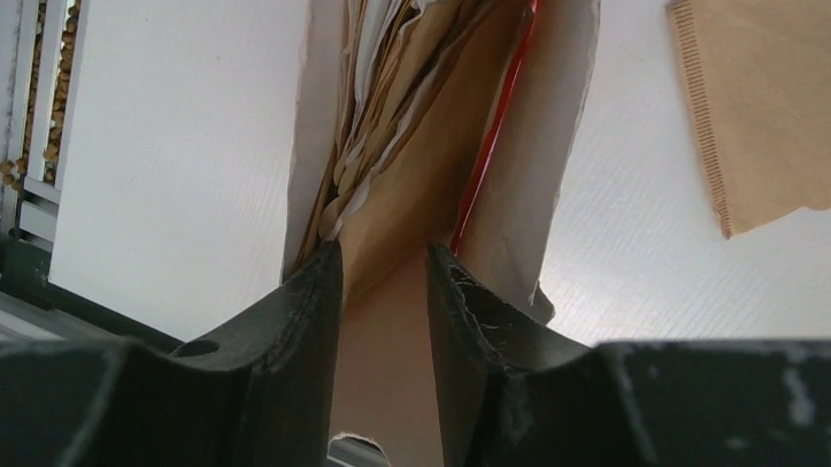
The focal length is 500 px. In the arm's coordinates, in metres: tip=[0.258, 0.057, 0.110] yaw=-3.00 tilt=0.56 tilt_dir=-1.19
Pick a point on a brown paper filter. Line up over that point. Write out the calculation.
Brown paper filter: pixel (774, 30)
Spot straight below the gripper: (415, 162)
Offset right in the image ≈ 0.147 m
Offset up in the image ≈ 0.062 m
Image right, in the arm's axes = (cos(yaw), sin(yaw)) = (cos(-3.00), sin(-3.00)) = (-0.990, -0.141)
Image up, in the arm's axes = (-sin(yaw), cos(yaw)) = (0.141, -0.990)
Move = offset right × image right + offset up × image up = 0.147 × (-0.990, -0.141) + 0.062 × (0.141, -0.990) = (-0.137, -0.082) m
New position = tip + move = (0.258, 0.057) + (-0.137, -0.082) = (0.121, -0.025) m
Distance to move = √((-0.137)² + (-0.082)²) = 0.160 m
Lined up before moving (within 0.02 m)? 0.160 ≥ 0.02, so no
